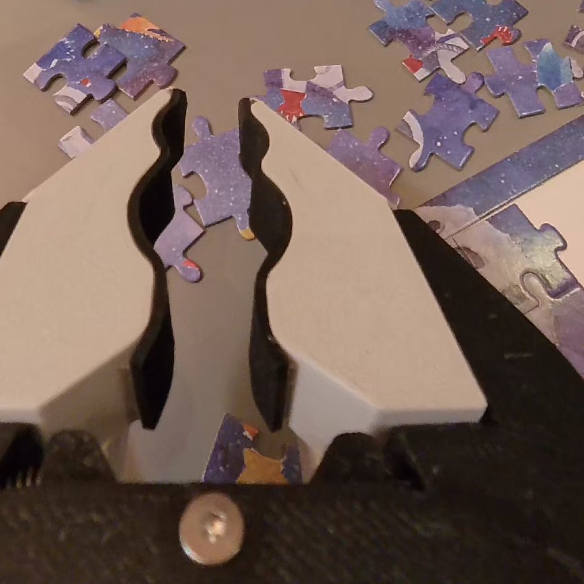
Q1. If you measured straight from the spot at (250, 385) to the spot at (137, 413) with a ruler, what would you get?
1) 16.1 centimeters
2) 4.5 centimeters
3) 6.9 centimeters
4) 10.5 centimeters
A1. 4

Q2. Work out how far the spot at (358, 118) is from the camera's viewpoint.
1) 40.9 centimeters
2) 82.0 centimeters
3) 20.4 centimeters
A2. 3

Q3. Would the spot at (194, 570) be farther from the viewpoint than the spot at (250, 385)?
1) No
2) Yes
A3. 1

Q4. How far is it from the spot at (99, 105) over to the spot at (52, 227)?
1) 5.4 centimeters
2) 12.6 centimeters
3) 3.5 centimeters
4) 8.3 centimeters
A4. 2

Q5. Of the two, the spot at (137, 413) and the spot at (99, 105), which is closest to the camera?
1) the spot at (99, 105)
2) the spot at (137, 413)
A5. 2

